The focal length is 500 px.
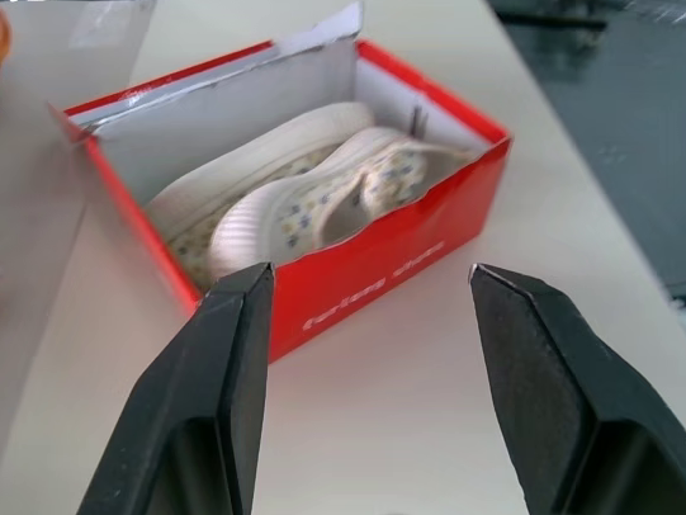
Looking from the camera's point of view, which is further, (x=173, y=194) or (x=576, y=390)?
(x=173, y=194)

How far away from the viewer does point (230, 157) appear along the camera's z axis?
0.854 ft

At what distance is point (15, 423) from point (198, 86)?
0.195m

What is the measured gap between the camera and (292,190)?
23.0cm

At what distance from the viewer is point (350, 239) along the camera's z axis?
0.214m

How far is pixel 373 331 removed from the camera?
257 millimetres

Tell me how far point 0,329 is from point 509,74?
0.406 m

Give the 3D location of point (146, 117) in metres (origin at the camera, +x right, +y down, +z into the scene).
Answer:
(-0.102, -0.073, 0.255)

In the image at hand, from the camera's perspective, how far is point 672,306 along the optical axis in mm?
268

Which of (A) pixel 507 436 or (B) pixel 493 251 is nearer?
(A) pixel 507 436

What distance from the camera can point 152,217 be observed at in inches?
9.93

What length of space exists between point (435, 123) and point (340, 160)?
0.231 ft

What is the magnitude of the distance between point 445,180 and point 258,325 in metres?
0.164

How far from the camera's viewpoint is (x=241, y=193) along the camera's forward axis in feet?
0.845

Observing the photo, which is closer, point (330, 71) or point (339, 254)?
point (339, 254)

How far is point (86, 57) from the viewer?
0.461 m

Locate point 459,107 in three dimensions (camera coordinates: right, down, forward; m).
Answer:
(0.062, -0.080, 0.266)

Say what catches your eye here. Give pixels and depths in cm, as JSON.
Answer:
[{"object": "shoebox", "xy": [389, 253], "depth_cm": 24.1}]
